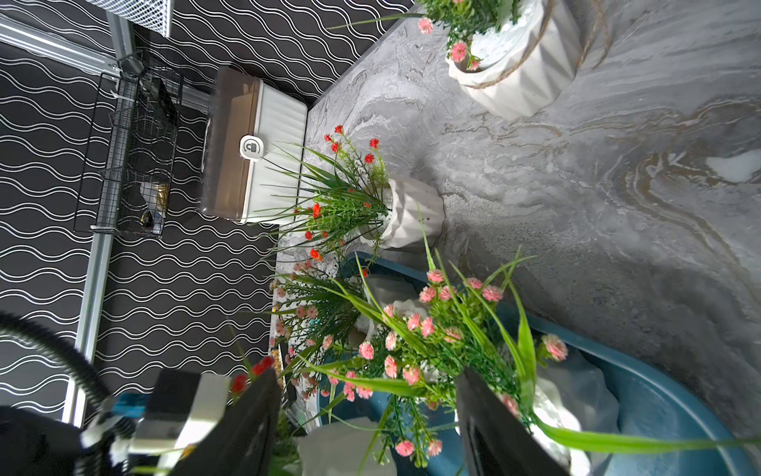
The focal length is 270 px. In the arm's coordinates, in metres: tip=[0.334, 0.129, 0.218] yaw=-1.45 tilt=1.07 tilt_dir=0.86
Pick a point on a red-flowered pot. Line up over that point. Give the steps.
Red-flowered pot: at (412, 213)
Where the gripper would land: (477, 360)
Error right in the image ≈ -0.110 m
Error up in the image ≈ 0.119 m
Image right, in the arm's axes = (cos(yaw), sin(yaw)) = (cos(-1.45), sin(-1.45)) = (0.121, -0.993)
Image up, in the arm's axes = (-sin(yaw), cos(yaw)) = (0.993, 0.121)
Move = error right × image right + error up × image up = -0.110 × (0.121, -0.993) + 0.119 × (0.993, 0.121) = (0.105, 0.124) m
Goal = tip + move = (0.334, 0.129) + (0.105, 0.124) = (0.439, 0.253) m
Distance to move = √(0.105² + 0.124²) = 0.162 m
Lined up before the move (within 0.02 m)? 0.162 ≥ 0.02, so no
